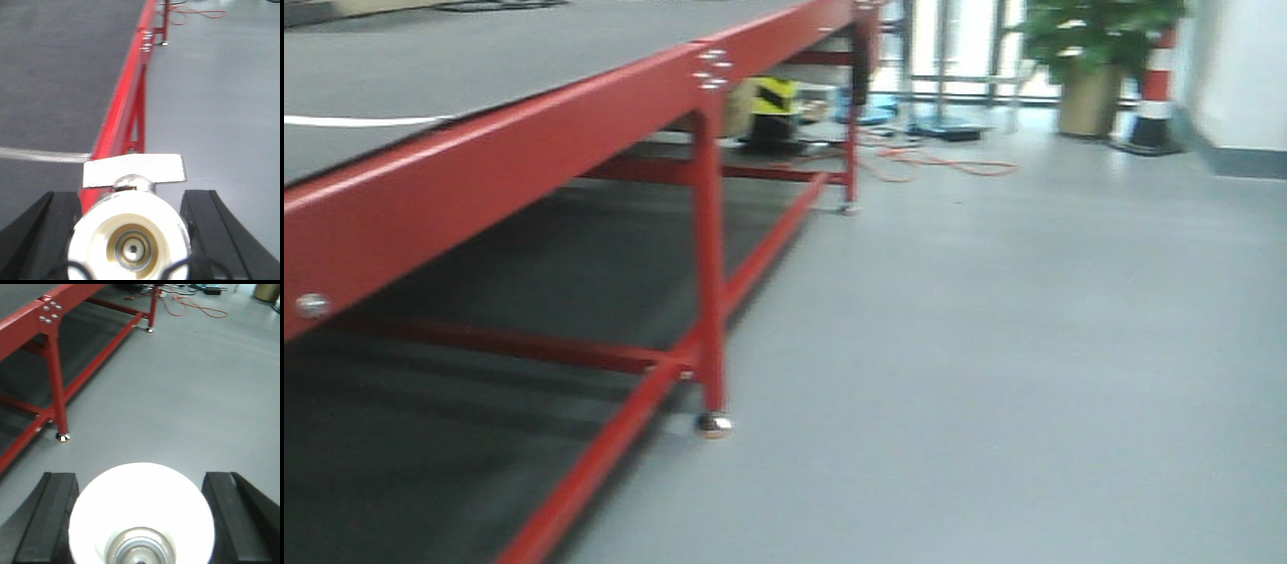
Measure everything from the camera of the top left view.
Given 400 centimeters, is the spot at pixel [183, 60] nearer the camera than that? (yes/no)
Yes.

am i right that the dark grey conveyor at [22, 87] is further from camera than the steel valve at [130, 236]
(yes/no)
Yes.

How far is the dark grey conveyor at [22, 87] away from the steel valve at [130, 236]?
The steel valve at [130, 236] lies at a distance from the dark grey conveyor at [22, 87] of about 769 millimeters.

